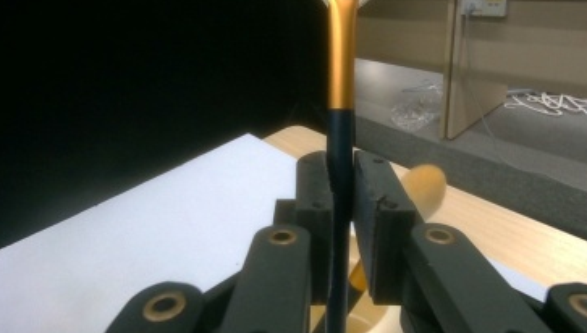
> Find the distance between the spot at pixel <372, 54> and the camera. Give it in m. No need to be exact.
1.8 m.
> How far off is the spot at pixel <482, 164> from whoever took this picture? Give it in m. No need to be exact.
1.5 m.
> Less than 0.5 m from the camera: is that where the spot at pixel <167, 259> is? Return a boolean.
True
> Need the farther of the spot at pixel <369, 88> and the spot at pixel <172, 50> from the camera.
The spot at pixel <369, 88>.
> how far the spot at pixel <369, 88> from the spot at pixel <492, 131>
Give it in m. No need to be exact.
0.9 m.
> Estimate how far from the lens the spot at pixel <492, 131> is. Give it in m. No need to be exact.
1.7 m.
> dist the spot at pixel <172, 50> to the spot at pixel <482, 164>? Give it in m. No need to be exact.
1.5 m.
